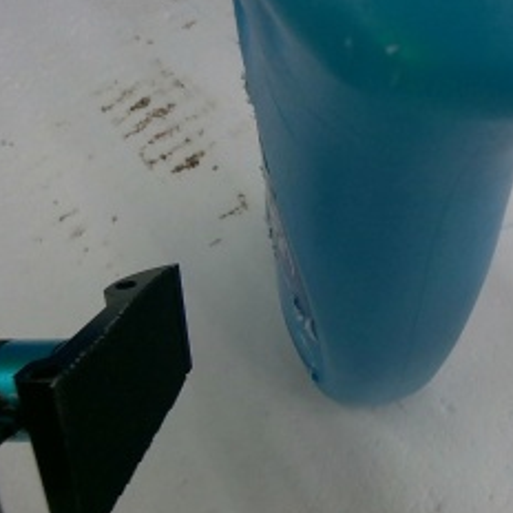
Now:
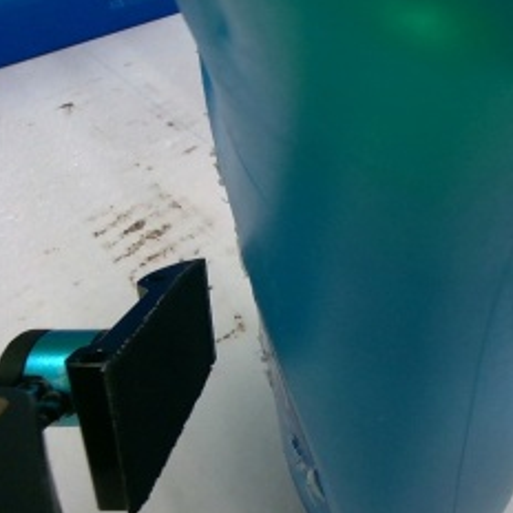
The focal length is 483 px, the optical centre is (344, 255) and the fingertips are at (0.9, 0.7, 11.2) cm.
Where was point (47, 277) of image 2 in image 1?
[62, 149]
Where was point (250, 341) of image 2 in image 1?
[253, 218]
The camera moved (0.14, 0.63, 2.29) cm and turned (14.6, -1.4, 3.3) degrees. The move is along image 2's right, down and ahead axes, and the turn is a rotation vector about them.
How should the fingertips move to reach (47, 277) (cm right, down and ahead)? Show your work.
Same point in image 1: (62, 149)
Lens distortion: small
Without the rotation = (62, 149) rotated by (-14.6, 1.4, -3.3) degrees = (81, 290)
Parallax in x = 81 - 47 = 34 px
Pixels from centre = 81 - 344 = -263 px
Depth = (focal length × move right - pixels from centre × move ahead) / parallax = (483 × 0.14 - (-263) × 2.29) / 34 = (67.62 - (-602.27)) / 34 = 669.89 / 34 = 19.7 cm
Right of the camera = (x - centre x) × depth / focal length = (47 - 344) × 19.7 / 483 = -12.1 cm
Down from the camera = (y - centre y) × depth / focal length = (277 - 255) × 19.7 / 483 = 0.9 cm
From the fingertips = (right, down, depth) - fingertips = (-12.1, 0.9, 19.7) - (0.9, 0.7, 11.2) = (-13.0, 0.2, 8.5) cm
If I closed now, would that point be between the fingertips? no
